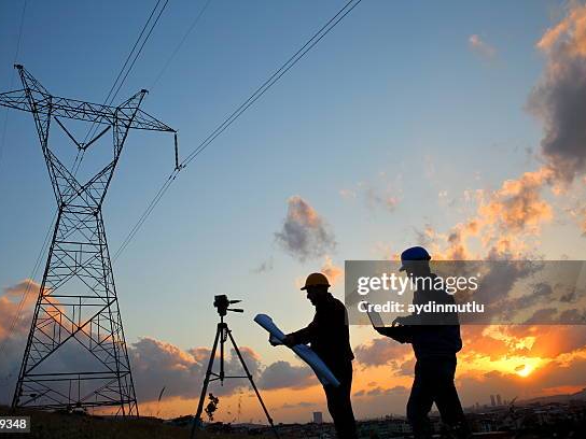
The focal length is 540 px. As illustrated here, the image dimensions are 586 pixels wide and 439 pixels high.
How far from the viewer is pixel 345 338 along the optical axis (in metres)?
7.61

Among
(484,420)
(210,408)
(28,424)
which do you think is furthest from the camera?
(210,408)

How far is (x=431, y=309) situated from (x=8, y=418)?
9.82 meters

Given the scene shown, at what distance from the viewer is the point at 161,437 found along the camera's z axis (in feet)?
34.2

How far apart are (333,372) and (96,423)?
887 cm

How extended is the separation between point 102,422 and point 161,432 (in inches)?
140

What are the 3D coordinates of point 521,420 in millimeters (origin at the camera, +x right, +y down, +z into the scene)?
(2464, 2170, 5814)

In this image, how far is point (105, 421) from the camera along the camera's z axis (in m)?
15.2

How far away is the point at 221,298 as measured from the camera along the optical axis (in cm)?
1038

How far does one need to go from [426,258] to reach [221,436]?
317 inches

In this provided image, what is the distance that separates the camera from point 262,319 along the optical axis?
8031 mm

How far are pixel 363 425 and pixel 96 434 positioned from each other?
6.20 m

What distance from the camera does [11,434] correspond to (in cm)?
904

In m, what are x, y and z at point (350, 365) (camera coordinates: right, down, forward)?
(0.81, 2.06, 7.56)

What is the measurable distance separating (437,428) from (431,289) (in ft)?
5.23

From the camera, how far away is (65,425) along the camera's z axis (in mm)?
11528

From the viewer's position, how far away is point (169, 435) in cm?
1114

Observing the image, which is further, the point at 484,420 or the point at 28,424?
the point at 28,424

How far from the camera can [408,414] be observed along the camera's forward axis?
616 cm

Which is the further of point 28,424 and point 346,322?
point 28,424

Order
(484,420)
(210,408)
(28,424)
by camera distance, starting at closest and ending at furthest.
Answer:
(484,420), (28,424), (210,408)

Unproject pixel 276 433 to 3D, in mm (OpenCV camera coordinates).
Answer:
(-303, 3891, 9734)
